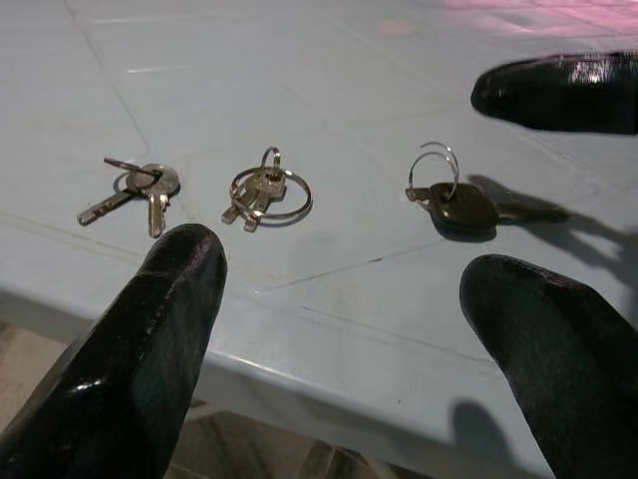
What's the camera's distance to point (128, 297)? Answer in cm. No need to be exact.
The camera sees point (128, 297) at a depth of 7 centimetres.

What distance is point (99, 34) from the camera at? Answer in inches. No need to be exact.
The camera is separated from point (99, 34) by 13 inches.

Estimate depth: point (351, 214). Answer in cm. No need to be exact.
Relative to the camera, point (351, 214) sits at a depth of 20 centimetres.

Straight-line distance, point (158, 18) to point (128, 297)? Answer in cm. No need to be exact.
Measured point to point, point (158, 18) and point (128, 297) are 40 centimetres apart.

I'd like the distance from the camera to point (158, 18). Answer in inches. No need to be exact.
The estimated depth of point (158, 18) from the camera is 15 inches.

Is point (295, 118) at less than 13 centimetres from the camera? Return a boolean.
False

